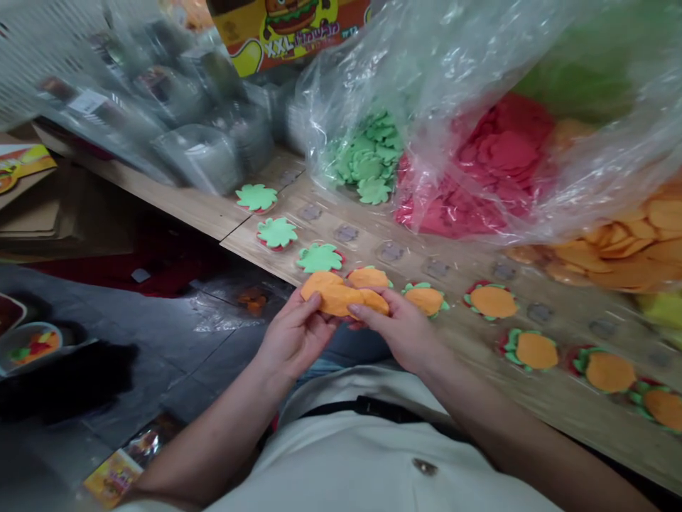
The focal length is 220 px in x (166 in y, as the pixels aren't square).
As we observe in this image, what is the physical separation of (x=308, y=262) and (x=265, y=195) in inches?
6.78

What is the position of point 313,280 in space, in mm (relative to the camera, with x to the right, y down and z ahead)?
(-36, 41, 280)

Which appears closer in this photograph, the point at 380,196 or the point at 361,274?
the point at 361,274

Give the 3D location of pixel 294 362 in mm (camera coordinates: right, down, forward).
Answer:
(-51, 150, 233)

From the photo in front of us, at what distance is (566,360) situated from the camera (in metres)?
0.369

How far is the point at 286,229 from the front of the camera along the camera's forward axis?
0.356 m

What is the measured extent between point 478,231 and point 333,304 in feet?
1.029

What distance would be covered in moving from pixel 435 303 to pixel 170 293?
1078 mm

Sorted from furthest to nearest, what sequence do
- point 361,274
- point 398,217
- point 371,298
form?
point 398,217, point 361,274, point 371,298

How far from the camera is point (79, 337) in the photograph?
875 millimetres

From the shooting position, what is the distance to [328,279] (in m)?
0.272

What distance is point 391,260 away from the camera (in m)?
0.401

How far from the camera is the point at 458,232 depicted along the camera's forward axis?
0.410 meters

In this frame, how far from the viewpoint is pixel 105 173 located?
369 millimetres

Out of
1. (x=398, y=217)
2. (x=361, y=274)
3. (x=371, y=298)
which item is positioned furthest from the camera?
(x=398, y=217)

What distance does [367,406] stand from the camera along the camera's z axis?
0.287 m

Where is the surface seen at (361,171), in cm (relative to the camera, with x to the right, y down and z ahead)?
(3.3, -20.0, 40.5)

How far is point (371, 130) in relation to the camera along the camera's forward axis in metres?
0.406

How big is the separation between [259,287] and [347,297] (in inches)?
30.45

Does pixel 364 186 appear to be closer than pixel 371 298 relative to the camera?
No

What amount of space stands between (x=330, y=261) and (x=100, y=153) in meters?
0.558

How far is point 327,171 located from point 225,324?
98.8 cm
